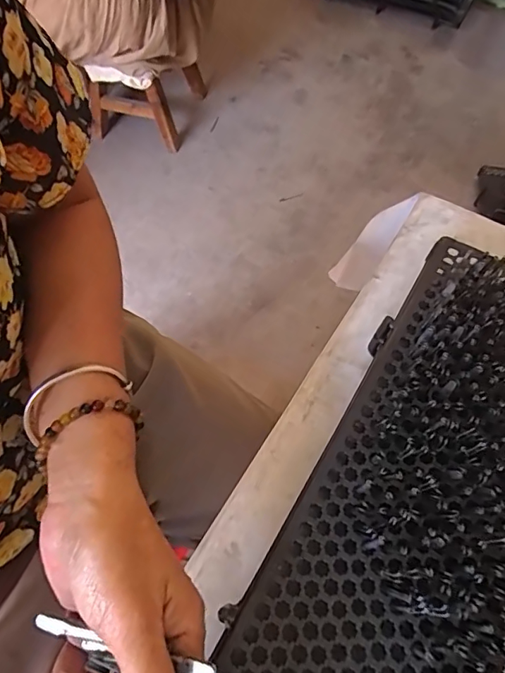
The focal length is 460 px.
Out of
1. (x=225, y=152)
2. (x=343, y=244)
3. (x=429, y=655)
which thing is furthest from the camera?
(x=225, y=152)

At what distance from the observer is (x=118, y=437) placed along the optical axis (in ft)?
0.812

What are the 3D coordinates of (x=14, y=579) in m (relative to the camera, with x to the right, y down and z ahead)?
(-0.172, 0.175, 0.351)

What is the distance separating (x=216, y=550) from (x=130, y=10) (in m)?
1.056

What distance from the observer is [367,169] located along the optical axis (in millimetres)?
1362

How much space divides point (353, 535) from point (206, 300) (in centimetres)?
87.0

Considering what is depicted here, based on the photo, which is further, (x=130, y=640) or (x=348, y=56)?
(x=348, y=56)

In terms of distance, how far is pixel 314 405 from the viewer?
372 millimetres

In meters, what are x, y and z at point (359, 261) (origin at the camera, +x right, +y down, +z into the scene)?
(0.139, -0.099, 0.595)

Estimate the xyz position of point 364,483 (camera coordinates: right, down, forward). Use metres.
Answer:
(0.068, 0.089, 0.289)

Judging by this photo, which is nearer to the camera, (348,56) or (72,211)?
(72,211)

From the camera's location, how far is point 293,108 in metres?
1.365

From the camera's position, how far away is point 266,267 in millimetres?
1133

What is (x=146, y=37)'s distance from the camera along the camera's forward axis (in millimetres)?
983

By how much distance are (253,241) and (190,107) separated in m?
0.521

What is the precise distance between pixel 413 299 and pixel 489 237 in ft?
0.549

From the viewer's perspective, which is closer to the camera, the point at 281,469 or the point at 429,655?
the point at 429,655

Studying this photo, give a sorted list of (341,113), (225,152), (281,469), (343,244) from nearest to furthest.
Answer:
1. (281,469)
2. (343,244)
3. (225,152)
4. (341,113)

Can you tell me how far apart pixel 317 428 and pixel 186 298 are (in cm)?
79.0

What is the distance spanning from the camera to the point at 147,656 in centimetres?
20.5

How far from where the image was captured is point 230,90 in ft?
4.629

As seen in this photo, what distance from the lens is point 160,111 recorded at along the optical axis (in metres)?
1.222

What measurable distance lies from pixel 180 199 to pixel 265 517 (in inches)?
41.91
